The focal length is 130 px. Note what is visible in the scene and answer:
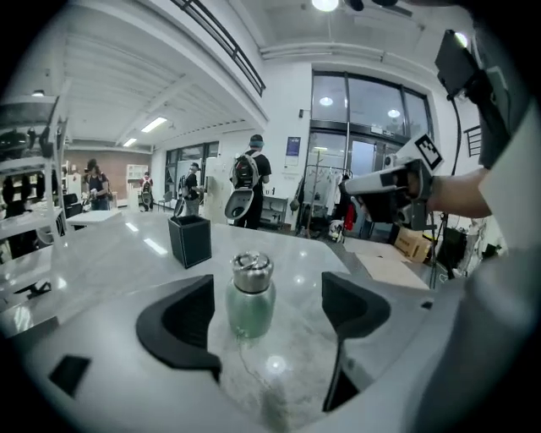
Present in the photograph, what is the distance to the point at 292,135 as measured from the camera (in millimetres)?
2668

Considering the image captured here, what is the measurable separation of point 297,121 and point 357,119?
1502 mm

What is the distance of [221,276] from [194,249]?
0.331 feet

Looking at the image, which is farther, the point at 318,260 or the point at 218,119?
the point at 218,119

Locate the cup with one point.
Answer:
(251, 298)

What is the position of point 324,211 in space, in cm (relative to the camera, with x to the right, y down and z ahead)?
(129.6, -8.0, 285.6)

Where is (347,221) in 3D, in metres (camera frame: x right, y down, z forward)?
(1.646, 0.143, 2.446)

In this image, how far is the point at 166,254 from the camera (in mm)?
320

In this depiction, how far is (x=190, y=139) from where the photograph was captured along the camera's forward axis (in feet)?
12.018

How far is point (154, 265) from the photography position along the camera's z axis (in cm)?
26.4

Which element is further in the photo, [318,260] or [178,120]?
[178,120]

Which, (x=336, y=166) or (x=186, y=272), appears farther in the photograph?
(x=336, y=166)

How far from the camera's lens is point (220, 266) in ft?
1.048

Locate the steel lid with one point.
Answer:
[251,267]

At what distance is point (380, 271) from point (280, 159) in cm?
294.2

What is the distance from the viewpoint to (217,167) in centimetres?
292.6

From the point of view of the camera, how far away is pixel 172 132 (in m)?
3.265

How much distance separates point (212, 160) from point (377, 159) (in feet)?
13.360

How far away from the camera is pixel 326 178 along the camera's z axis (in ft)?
8.613
